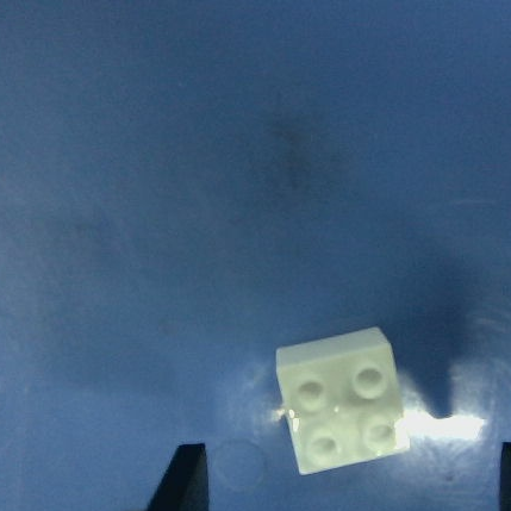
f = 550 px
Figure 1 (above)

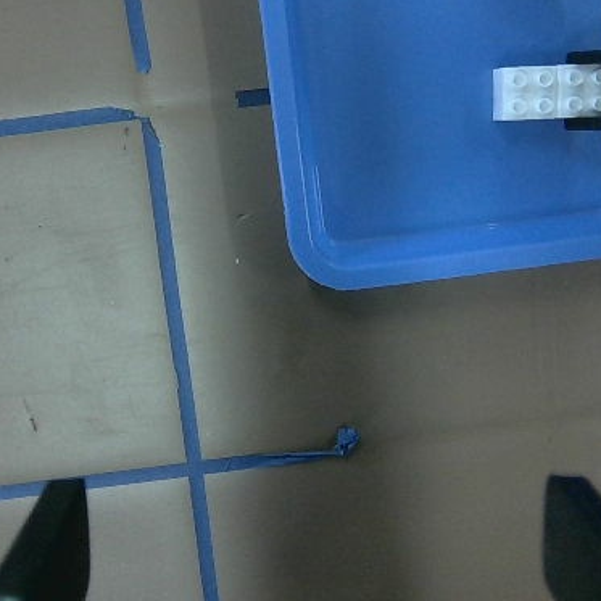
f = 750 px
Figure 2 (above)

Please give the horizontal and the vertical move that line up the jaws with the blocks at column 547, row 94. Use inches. right 6.2 inches / up 3.9 inches
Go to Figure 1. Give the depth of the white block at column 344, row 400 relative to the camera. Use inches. 6.2 inches
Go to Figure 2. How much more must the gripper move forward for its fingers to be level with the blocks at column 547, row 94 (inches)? 12.1 inches
